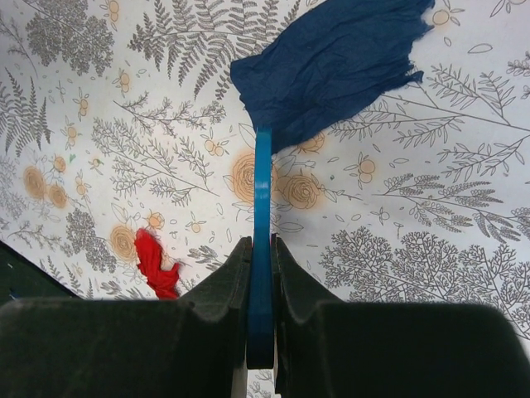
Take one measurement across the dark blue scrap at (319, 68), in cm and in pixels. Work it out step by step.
True size: about 12.7 cm
Endpoints: (245, 108), (421, 15)
Apparent size = sqrt((421 - 245)^2 + (108 - 15)^2) = 199 px
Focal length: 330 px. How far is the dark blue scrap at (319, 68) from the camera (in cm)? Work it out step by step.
Distance = focal length * true size / apparent size = 330 * 12.7 / 199 = 21.1 cm
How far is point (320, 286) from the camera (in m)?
0.092
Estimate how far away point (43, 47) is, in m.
0.326
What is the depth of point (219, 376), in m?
0.060
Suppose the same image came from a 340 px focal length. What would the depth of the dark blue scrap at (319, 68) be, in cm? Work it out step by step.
Distance = focal length * true size / apparent size = 340 * 12.7 / 199 = 21.7 cm
